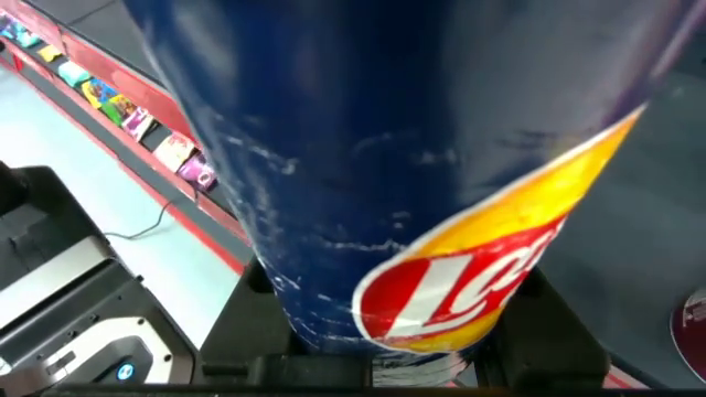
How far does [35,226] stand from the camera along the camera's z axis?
1.541 feet

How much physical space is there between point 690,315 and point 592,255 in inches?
2.26

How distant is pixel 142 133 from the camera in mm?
977

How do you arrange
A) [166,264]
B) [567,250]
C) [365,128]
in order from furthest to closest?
1. [166,264]
2. [567,250]
3. [365,128]

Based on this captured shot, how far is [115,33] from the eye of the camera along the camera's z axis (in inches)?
19.82

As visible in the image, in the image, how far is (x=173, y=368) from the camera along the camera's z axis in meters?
0.38

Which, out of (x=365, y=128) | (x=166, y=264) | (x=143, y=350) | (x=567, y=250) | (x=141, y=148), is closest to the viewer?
(x=365, y=128)

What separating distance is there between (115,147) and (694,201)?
180.8 centimetres

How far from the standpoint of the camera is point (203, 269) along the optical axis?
1.30 m

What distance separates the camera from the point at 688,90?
322 mm

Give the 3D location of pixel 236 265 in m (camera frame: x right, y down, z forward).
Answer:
(-0.376, 0.222, 1.202)

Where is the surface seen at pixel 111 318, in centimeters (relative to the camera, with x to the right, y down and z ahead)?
(-27.6, 13.9, 41.9)

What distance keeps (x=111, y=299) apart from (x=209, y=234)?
836 mm

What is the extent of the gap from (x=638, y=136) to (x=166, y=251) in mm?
1437

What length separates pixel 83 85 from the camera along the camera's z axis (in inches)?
43.64

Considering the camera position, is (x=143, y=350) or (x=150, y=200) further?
(x=150, y=200)

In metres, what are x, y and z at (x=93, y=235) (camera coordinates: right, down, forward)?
(-0.343, 0.050, 0.482)

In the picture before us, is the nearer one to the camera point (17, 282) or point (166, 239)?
point (17, 282)

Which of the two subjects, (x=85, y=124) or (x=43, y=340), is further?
(x=85, y=124)

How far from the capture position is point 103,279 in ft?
1.47

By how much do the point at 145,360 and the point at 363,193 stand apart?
455 mm

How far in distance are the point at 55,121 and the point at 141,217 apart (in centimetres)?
88.9

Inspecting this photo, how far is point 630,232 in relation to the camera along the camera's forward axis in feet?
0.82
